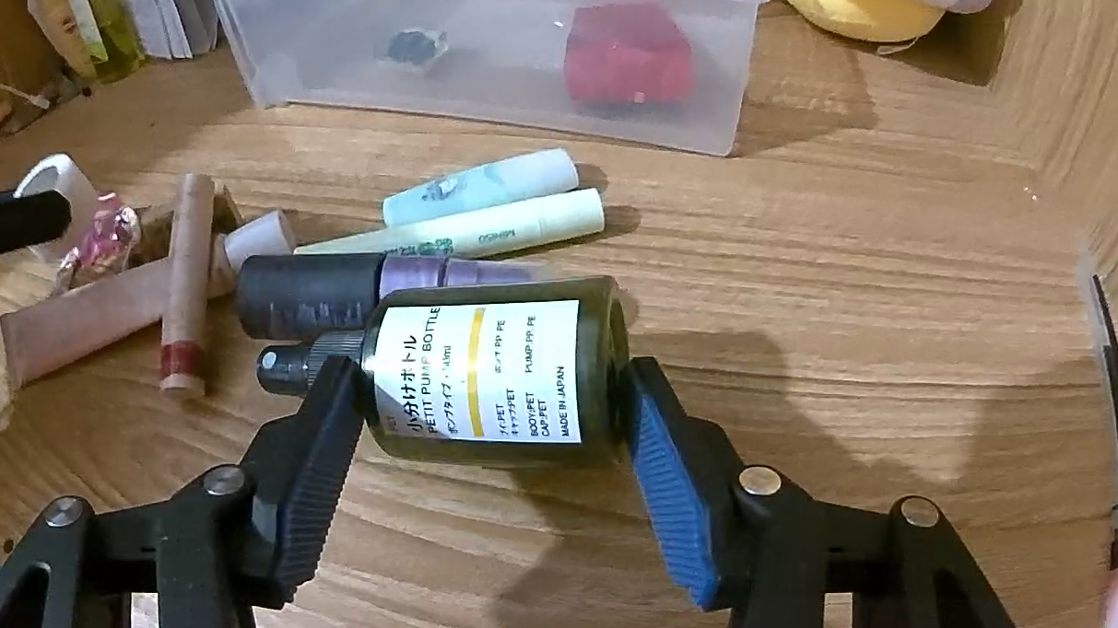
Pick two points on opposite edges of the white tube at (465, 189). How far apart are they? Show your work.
Physical size ≈ 7.2 cm
Edge pixels: (382, 208), (574, 166)
Apparent size = √((574 − 382)² + (208 − 166)²) = 197 px
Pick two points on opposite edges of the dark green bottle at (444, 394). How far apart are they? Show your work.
Physical size ≈ 3.6 cm
Edge pixels: (438, 289), (449, 460)
Apparent size = √((449 − 438)² + (460 − 289)²) = 171 px
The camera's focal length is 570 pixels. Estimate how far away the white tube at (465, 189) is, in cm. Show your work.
Depth = focal length × physical size ÷ apparent size = 570 × 7.2 ÷ 197 = 20.8 cm
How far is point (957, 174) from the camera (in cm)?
19.3
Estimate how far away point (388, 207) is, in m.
0.207
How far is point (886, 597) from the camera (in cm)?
5.0
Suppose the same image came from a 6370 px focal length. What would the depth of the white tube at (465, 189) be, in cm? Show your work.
Depth = focal length × physical size ÷ apparent size = 6370 × 7.2 ÷ 197 = 232.8 cm
